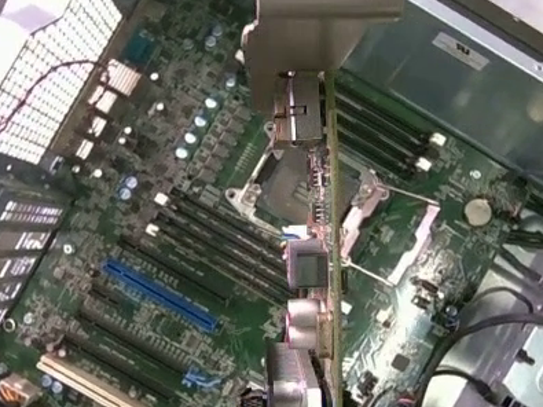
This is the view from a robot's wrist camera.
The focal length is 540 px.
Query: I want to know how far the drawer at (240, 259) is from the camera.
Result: I don't see the drawer anywhere in the frame.
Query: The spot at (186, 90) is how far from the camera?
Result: Approx. 39.8 centimetres
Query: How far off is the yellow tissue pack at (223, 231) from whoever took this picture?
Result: No yellow tissue pack in view, so I can't say.
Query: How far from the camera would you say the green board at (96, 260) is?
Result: Approx. 38.9 centimetres
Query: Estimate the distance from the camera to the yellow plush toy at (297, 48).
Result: I can't spot any yellow plush toy.
